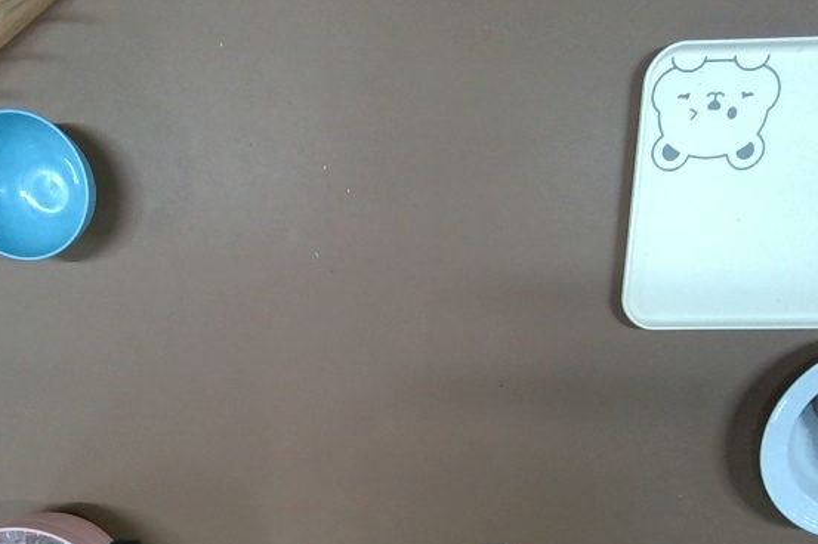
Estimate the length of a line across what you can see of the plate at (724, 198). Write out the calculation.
Actual size: about 26.9 cm
Edge pixels: (720, 42), (720, 328)
Apparent size = 328 - 42 = 286 px
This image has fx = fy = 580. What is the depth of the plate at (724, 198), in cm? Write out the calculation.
Depth = focal length * actual size / apparent size = 580 * 26.9 / 286 = 54.6 cm
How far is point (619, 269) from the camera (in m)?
0.577
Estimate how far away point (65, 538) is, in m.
0.592
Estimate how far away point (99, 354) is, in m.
0.623
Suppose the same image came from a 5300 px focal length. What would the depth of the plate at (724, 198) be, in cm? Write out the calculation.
Depth = focal length * actual size / apparent size = 5300 * 26.9 / 286 = 498.5 cm
